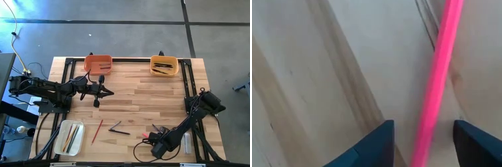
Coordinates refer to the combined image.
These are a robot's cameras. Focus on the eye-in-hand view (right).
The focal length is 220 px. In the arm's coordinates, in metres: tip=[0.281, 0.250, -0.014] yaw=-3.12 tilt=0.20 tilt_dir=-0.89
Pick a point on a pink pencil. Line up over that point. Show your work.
Pink pencil: pixel (440, 58)
Going straight down, the gripper lands at: (427, 128)
Offset right in the image ~ 0.005 m
Offset up in the image ~ 0.036 m
Image right, in the arm's axes = (cos(yaw), sin(yaw)) = (cos(-3.12), sin(-3.12)) = (-1.000, -0.022)
Image up, in the arm's axes = (-sin(yaw), cos(yaw)) = (0.022, -1.000)
Move = offset right * image right + offset up * image up = 0.005 * (-1.000, -0.022) + 0.036 * (0.022, -1.000) = (-0.004, -0.036) m
Target = tip + move = (0.281, 0.250) + (-0.004, -0.036) = (0.277, 0.214) m
Distance to move = sqrt((-0.004)**2 + (-0.036)**2) = 0.036 m
Lined up to begin with (within 0.02 m)? 0.036 >= 0.02, so no
